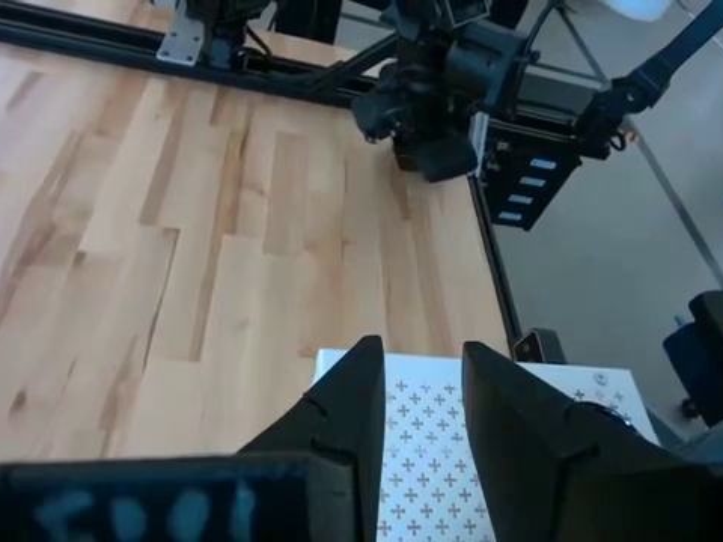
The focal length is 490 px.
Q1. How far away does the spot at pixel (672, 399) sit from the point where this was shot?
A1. 1582 millimetres

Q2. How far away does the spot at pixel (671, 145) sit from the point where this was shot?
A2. 2695 millimetres

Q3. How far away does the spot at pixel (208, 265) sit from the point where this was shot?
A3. 510 millimetres

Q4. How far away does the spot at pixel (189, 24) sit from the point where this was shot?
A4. 685 millimetres

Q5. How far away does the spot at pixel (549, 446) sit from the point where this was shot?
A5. 62 millimetres

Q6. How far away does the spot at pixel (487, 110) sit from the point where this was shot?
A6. 465 millimetres

